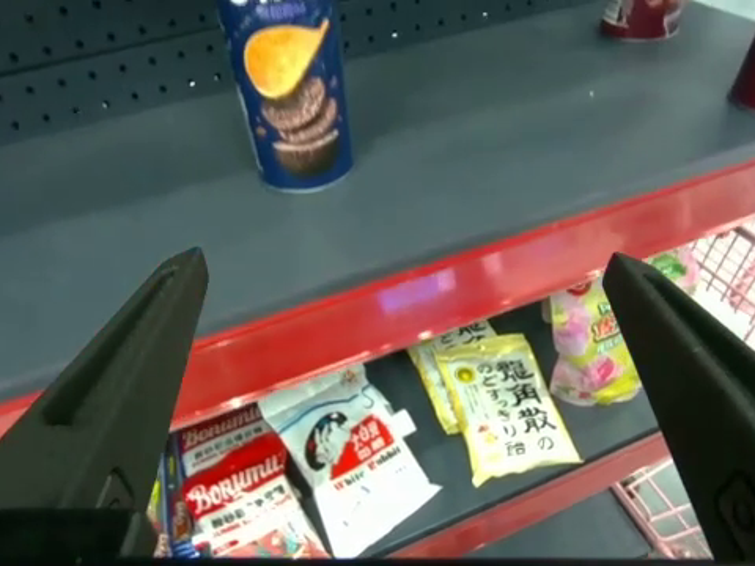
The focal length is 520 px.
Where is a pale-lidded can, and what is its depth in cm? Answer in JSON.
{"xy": [282, 32], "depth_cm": 26.8}
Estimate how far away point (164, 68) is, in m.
0.450
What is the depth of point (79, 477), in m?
0.069
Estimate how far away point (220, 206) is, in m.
0.339
